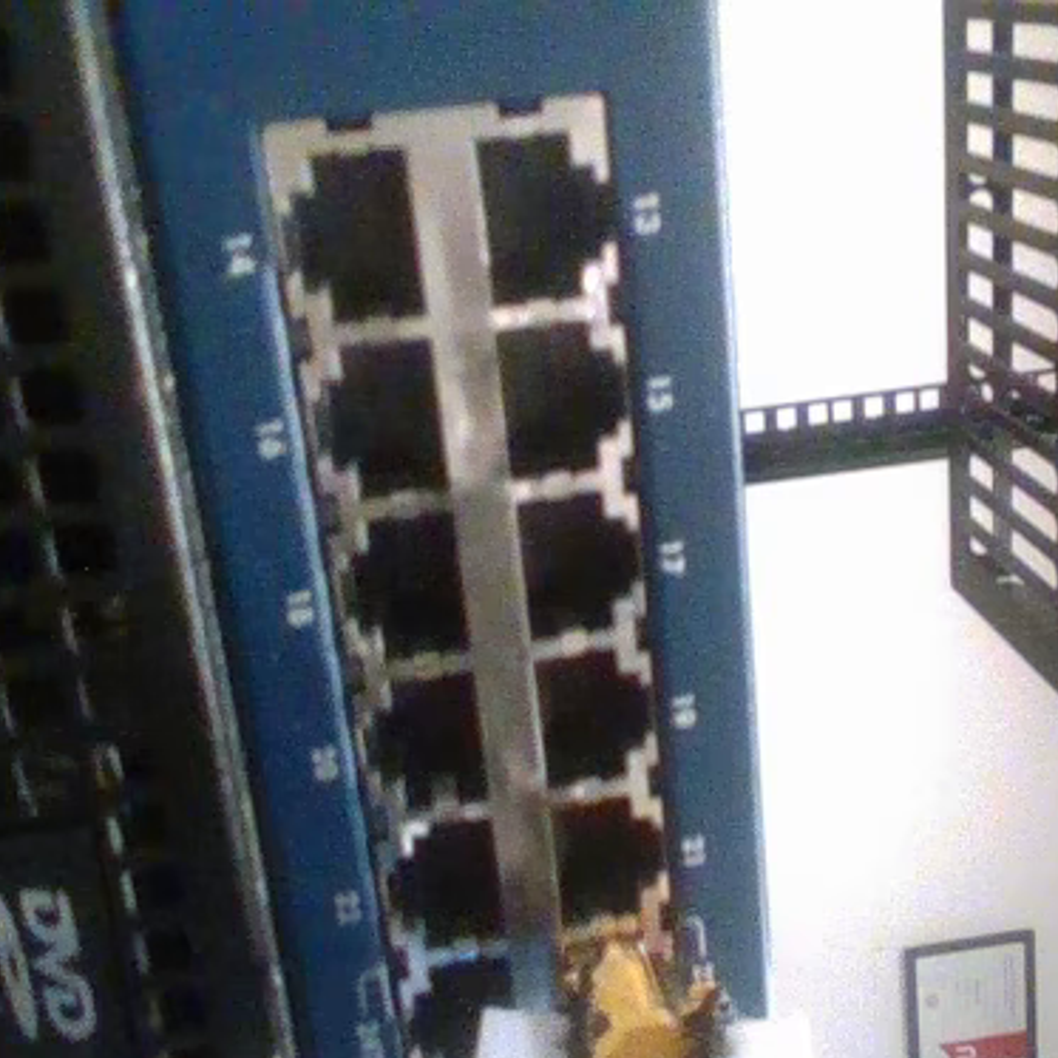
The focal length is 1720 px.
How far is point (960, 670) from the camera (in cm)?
287.4
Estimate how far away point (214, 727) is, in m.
0.132
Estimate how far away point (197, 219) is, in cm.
12.6
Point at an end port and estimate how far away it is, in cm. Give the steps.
Location: (548, 211)
Endpoints: (541, 137), (559, 297)
Span in the image = √((559 − 541)² + (297 − 137)²) = 161 px
Real span ≈ 1.2 cm
Depth = focal length × real span ÷ span in the image = 1720 × 1.2 ÷ 161 = 12.8 cm
